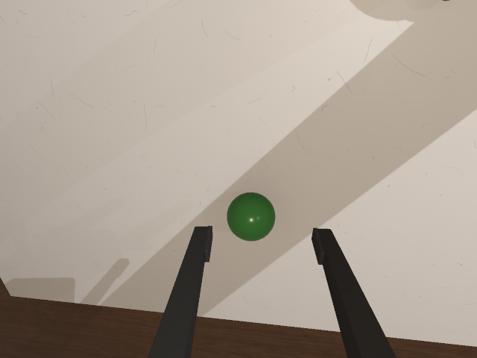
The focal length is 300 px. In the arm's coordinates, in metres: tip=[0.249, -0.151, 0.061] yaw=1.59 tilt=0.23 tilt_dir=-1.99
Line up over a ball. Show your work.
Ball: at (250, 216)
Spot straight below the gripper: (283, 153)
Offset right in the image: about -0.020 m
Offset up in the image: about -0.043 m
Image right, in the arm's axes = (cos(yaw), sin(yaw)) = (cos(1.59), sin(1.59)) = (-0.019, 1.000)
Image up, in the arm's axes = (-sin(yaw), cos(yaw)) = (-1.000, -0.019)
Move = offset right * image right + offset up * image up = -0.020 * (-0.019, 1.000) + (-0.043) * (-1.000, -0.019) = (0.043, -0.019) m
Goal = tip + move = (0.249, -0.151) + (0.043, -0.019) = (0.292, -0.170) m
Distance to move = sqrt(0.043^2 + (-0.019)^2) = 0.047 m
Already lined up (within 0.02 m)? 0.047 >= 0.02, so no
